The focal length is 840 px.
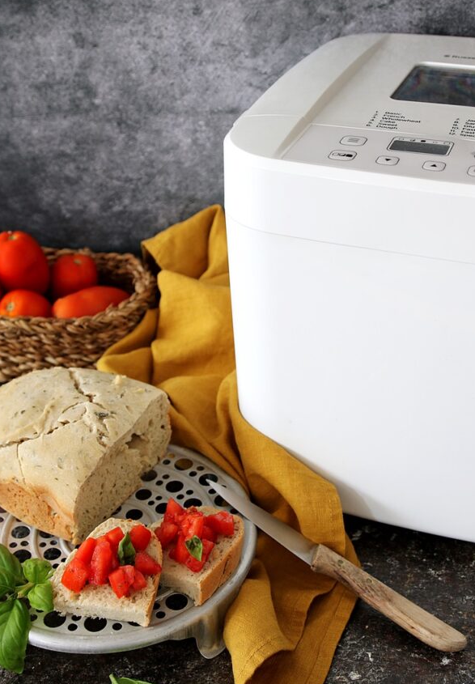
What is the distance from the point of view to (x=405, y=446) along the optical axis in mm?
863

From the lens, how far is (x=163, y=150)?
4.19 ft

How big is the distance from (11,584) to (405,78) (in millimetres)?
677

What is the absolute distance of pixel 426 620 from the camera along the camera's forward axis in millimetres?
826

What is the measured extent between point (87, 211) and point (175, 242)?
0.65ft

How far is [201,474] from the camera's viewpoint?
3.30 ft

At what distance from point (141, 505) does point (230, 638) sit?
8.1 inches

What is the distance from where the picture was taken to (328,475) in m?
0.92

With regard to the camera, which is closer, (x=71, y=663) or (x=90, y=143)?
(x=71, y=663)

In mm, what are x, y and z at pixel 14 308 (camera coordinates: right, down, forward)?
(-317, -47, 1189)

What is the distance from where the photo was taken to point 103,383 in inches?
39.7

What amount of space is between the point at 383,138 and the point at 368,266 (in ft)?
0.43

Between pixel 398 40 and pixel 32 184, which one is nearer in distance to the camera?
pixel 398 40

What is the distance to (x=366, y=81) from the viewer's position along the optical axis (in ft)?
3.05

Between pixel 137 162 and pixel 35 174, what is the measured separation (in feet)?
0.60

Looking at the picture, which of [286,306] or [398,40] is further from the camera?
[398,40]

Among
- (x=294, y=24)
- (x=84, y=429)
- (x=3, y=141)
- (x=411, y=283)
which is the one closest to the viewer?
(x=411, y=283)

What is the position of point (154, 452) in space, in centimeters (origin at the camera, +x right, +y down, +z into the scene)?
(-10, 13, 101)

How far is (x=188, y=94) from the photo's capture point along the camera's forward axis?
1221mm

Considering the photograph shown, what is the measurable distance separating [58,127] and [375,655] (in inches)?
35.5

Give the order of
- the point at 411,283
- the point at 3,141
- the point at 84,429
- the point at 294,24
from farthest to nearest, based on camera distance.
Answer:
1. the point at 3,141
2. the point at 294,24
3. the point at 84,429
4. the point at 411,283

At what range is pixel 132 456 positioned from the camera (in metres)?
0.96

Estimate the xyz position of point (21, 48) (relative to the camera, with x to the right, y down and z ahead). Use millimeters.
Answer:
(-323, -438, 1254)
